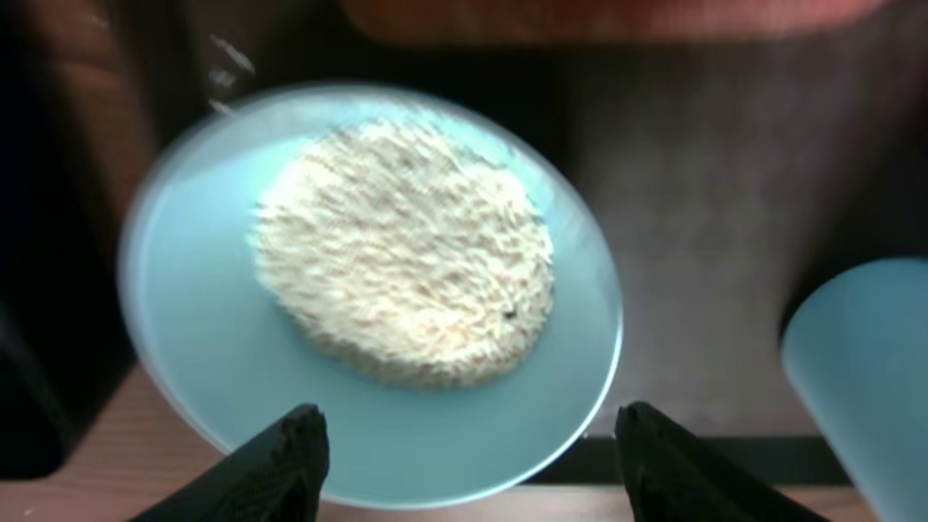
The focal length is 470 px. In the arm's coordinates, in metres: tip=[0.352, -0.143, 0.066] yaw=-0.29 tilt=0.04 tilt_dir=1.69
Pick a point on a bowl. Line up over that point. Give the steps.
Bowl: at (437, 448)
Where the gripper would land: (468, 291)
Gap right in the image ≈ -0.009 m
Gap up in the image ≈ -0.046 m
Image right, in the arm's axes = (cos(yaw), sin(yaw)) = (cos(-0.29), sin(-0.29)) = (0.958, -0.286)
Image up, in the arm's axes = (-sin(yaw), cos(yaw)) = (0.286, 0.958)
Move = gap right × image right + gap up × image up = -0.009 × (0.958, -0.286) + (-0.046) × (0.286, 0.958) = (-0.022, -0.041) m
Target = tip + move = (0.352, -0.143) + (-0.022, -0.041) = (0.330, -0.184) m
Length of the move = √((-0.022)² + (-0.041)²) = 0.047 m
Lined up before moving (within 0.02 m)? 0.047 ≥ 0.02, so no
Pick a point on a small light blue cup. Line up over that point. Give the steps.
Small light blue cup: at (856, 340)
Where the gripper would land: (468, 291)
Gap right in the image ≈ 0.111 m
Gap up in the image ≈ -0.004 m
Image right, in the arm's axes = (cos(yaw), sin(yaw)) = (cos(-0.29), sin(-0.29)) = (0.958, -0.286)
Image up, in the arm's axes = (-sin(yaw), cos(yaw)) = (0.286, 0.958)
Move = gap right × image right + gap up × image up = 0.111 × (0.958, -0.286) + (-0.004) × (0.286, 0.958) = (0.105, -0.036) m
Target = tip + move = (0.352, -0.143) + (0.105, -0.036) = (0.457, -0.179) m
Length of the move = √(0.105² + (-0.036)²) = 0.111 m
Lined up before moving (within 0.02 m)? 0.111 ≥ 0.02, so no
